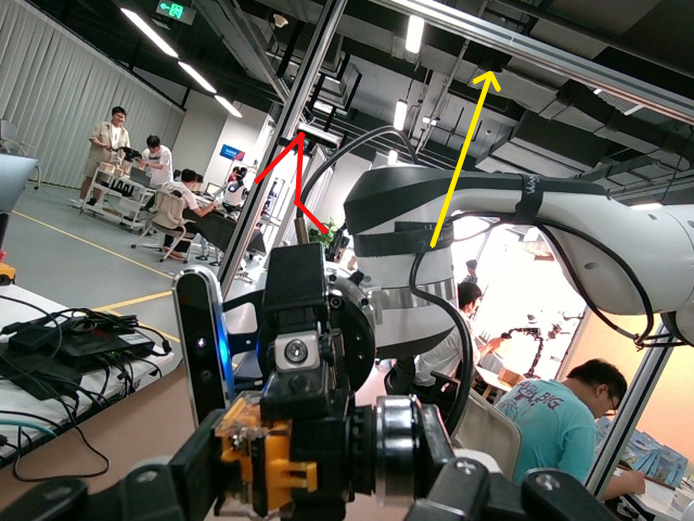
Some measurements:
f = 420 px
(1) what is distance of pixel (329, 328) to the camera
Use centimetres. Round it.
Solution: 16 centimetres
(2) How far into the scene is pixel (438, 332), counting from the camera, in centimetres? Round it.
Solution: 42 centimetres
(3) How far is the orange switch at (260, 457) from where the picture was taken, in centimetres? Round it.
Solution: 13 centimetres
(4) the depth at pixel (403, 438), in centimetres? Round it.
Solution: 13 centimetres
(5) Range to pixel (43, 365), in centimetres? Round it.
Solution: 88 centimetres
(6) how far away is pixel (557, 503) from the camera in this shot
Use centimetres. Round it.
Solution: 9 centimetres
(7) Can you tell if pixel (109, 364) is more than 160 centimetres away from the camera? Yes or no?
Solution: No
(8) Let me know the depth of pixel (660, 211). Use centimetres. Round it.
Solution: 43 centimetres
